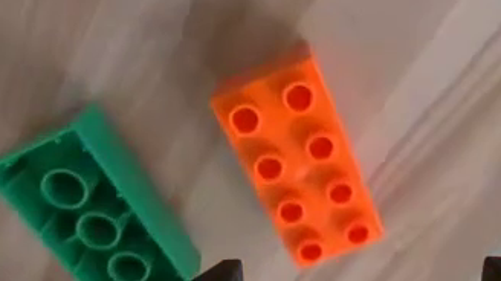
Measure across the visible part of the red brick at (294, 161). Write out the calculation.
Real size ≈ 3.0 cm
Endpoints: (251, 180), (349, 138)
Apparent size = √((349 − 251)² + (180 − 138)²) = 107 px
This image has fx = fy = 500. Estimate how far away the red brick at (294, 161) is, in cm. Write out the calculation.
Distance from the camera = focal length × real size ÷ apparent size = 500 × 3.0 ÷ 107 = 14.0 cm
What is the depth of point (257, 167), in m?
0.142
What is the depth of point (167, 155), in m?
0.170
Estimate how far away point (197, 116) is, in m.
0.165
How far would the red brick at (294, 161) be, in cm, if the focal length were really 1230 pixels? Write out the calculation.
Distance from the camera = focal length × real size ÷ apparent size = 1230 × 3.0 ÷ 107 = 34.5 cm
